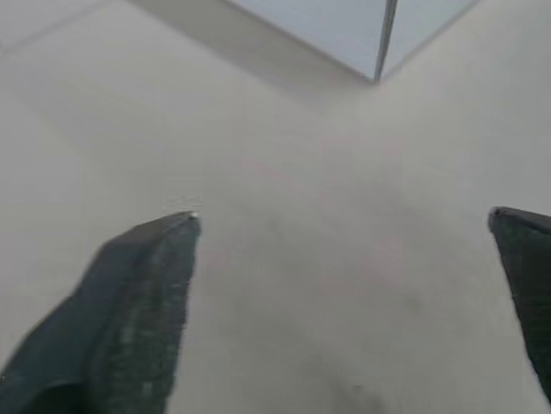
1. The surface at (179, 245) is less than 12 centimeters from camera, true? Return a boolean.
True
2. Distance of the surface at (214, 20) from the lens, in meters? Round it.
Its depth is about 0.25 meters.
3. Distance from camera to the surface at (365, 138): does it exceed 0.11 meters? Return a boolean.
True
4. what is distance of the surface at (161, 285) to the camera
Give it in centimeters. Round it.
Depth: 8 centimeters.
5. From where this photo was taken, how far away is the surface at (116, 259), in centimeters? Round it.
The surface at (116, 259) sits about 8 centimeters away.
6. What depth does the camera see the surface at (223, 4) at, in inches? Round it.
Approximately 10 inches.
